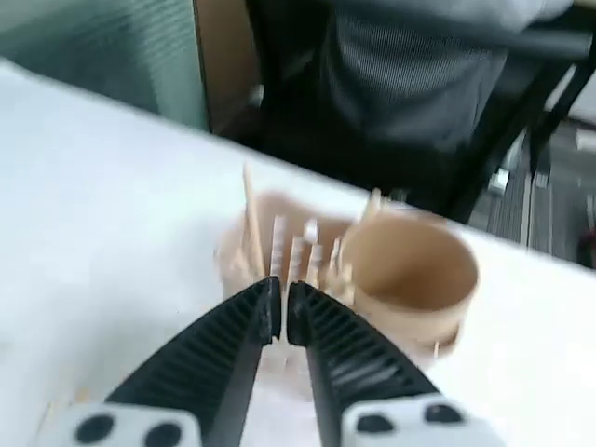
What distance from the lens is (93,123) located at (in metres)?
0.547

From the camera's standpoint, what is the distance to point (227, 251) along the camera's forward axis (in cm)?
25.0

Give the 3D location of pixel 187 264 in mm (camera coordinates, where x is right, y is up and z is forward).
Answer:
(-118, -41, 418)

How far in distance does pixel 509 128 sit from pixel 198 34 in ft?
2.643

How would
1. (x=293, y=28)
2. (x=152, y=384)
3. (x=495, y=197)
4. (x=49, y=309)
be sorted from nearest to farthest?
(x=152, y=384) → (x=49, y=309) → (x=293, y=28) → (x=495, y=197)

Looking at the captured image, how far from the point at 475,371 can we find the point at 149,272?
1.041ft

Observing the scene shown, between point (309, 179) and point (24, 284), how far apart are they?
1.037ft

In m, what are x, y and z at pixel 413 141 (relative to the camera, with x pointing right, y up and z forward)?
(0.196, 0.153, 0.774)

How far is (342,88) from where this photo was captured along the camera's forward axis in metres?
0.761

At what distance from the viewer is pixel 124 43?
89.2 cm

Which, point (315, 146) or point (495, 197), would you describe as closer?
point (315, 146)

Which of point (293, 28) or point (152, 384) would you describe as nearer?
point (152, 384)

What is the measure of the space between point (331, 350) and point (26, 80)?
678mm

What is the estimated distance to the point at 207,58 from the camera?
1.143 meters

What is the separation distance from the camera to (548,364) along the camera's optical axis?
0.392m

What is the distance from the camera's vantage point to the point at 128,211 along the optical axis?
1.488 feet

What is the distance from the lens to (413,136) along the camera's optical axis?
76.7 cm

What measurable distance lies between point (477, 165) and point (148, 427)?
0.753 m

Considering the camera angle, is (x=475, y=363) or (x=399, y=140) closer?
(x=475, y=363)

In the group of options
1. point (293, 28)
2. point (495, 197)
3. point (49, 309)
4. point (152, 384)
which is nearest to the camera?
point (152, 384)

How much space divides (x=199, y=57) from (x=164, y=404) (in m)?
1.171

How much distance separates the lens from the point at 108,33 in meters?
0.848

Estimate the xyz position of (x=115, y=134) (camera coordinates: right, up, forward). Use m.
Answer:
(-0.244, 0.114, 0.537)
